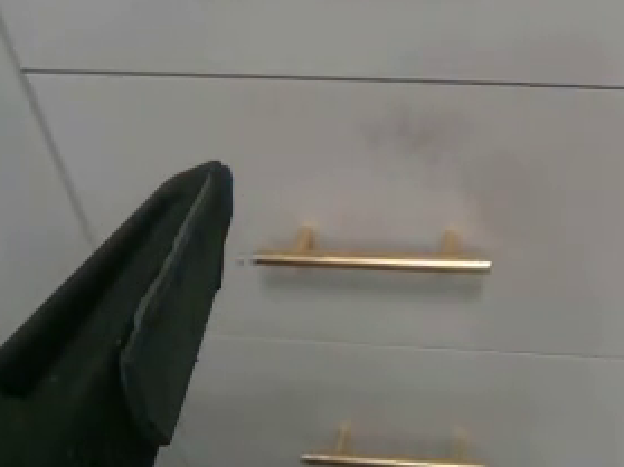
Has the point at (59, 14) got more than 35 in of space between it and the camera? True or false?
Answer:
false
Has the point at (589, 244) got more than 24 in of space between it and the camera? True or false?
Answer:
false
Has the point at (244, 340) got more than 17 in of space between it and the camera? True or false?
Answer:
true
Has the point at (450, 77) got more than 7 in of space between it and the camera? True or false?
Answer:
true
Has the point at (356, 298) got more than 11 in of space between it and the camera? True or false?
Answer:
true
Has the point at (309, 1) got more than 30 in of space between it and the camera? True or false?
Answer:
false
